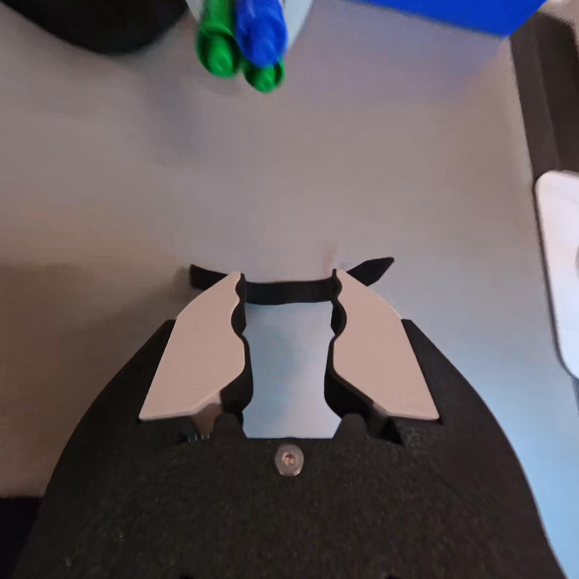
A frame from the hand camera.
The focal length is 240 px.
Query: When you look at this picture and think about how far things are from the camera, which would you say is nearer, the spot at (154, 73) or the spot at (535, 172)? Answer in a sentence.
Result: The spot at (154, 73) and the spot at (535, 172) differ in depth, and the closer of them is the spot at (154, 73).
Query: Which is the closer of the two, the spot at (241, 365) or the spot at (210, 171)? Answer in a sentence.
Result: Of the spot at (241, 365) and the spot at (210, 171), nearest the camera position is the spot at (241, 365).
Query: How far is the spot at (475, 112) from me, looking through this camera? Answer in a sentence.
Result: The spot at (475, 112) sits 27.1 centimetres from the camera.
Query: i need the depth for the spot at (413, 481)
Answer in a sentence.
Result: The spot at (413, 481) sits 4.6 centimetres from the camera.
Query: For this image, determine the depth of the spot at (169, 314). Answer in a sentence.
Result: The distance between the lens and the spot at (169, 314) is 16.5 centimetres.
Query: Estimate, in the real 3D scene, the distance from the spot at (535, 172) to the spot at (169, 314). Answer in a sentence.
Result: As the crow flies, the spot at (535, 172) to the spot at (169, 314) is 40.7 centimetres.
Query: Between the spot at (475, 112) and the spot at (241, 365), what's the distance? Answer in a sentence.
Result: The estimated distance from the spot at (241, 365) to the spot at (475, 112) is 37.1 centimetres.
